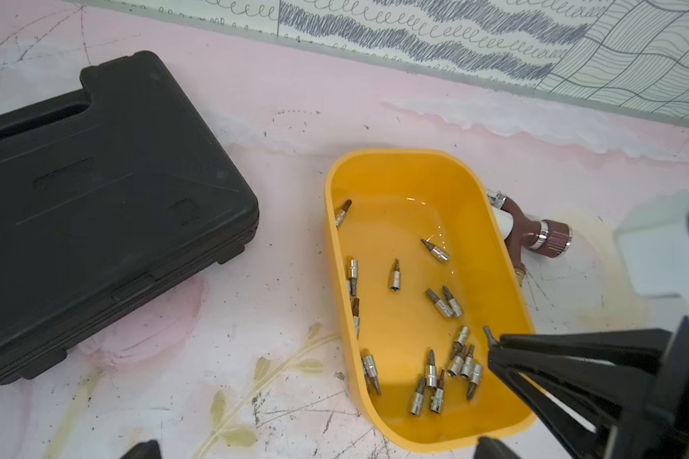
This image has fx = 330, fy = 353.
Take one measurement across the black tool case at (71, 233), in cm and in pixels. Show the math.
Actual size: about 19.1 cm
Edge pixels: (19, 109), (110, 322)
Size in the image = sqrt((110 - 19)^2 + (322 - 109)^2) = 232 px
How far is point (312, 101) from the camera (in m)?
0.410
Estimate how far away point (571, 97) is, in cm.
54.0
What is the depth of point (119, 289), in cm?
23.7
